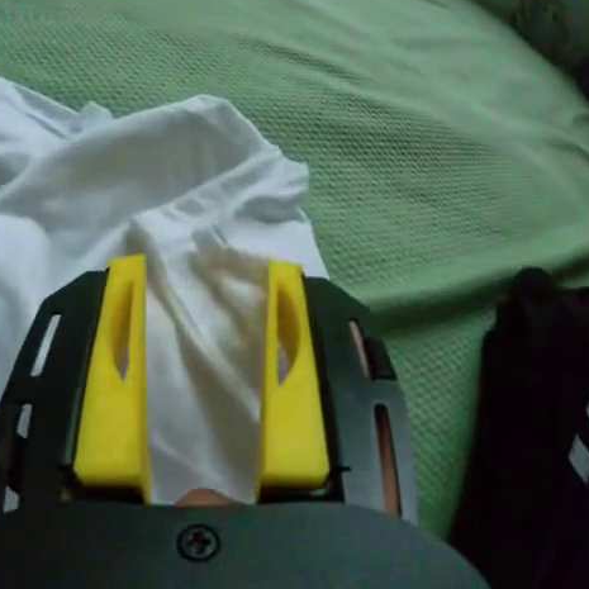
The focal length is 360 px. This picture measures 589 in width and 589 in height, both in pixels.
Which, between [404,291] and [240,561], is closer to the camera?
[240,561]

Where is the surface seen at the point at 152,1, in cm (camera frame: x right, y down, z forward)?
(-14.2, -33.3, 29.7)

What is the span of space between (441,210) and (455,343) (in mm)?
134

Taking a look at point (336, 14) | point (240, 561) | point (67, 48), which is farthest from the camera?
point (336, 14)

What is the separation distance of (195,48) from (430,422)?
0.389 metres

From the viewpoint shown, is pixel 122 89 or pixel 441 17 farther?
pixel 441 17

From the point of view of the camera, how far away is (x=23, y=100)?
0.196 meters

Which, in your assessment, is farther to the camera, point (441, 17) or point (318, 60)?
point (441, 17)

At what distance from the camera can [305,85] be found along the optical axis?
324mm

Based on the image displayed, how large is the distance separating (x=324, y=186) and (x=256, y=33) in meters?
0.212

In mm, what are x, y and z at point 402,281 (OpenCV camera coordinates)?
(83, -9, 271)

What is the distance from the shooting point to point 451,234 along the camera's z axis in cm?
33.4

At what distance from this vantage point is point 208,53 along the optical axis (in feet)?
0.962

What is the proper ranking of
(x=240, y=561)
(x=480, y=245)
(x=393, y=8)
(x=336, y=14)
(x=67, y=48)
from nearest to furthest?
(x=240, y=561) → (x=67, y=48) → (x=480, y=245) → (x=336, y=14) → (x=393, y=8)

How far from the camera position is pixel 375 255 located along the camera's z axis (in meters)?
0.284

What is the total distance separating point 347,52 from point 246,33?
13.2cm

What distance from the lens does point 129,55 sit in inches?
10.12

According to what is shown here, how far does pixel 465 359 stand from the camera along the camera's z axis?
0.286 meters

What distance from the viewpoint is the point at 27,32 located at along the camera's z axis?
22.1 centimetres

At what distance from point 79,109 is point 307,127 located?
0.649 feet

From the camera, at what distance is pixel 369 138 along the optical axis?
1.084 feet

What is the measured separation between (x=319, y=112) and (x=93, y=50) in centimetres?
22.4

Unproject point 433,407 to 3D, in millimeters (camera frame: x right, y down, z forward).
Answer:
(109, 85, 261)
